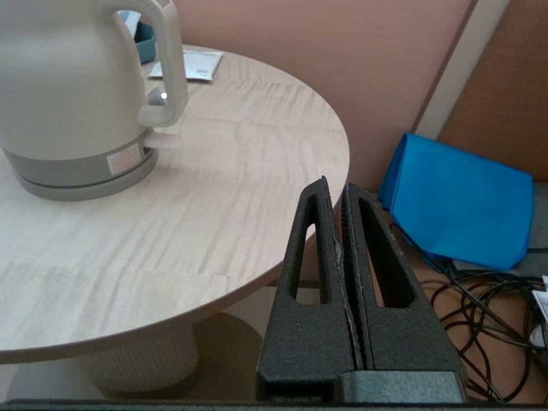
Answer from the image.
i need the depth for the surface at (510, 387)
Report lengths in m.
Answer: Approximately 0.555 metres.
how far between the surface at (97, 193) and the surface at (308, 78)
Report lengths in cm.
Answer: Looks like 50.1 centimetres.
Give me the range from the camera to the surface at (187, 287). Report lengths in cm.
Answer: Maybe 32.0 centimetres.
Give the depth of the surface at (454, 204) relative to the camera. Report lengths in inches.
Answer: It's 28.3 inches away.
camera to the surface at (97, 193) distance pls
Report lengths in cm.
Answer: About 39.1 centimetres.
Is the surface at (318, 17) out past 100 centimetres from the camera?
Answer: Nope
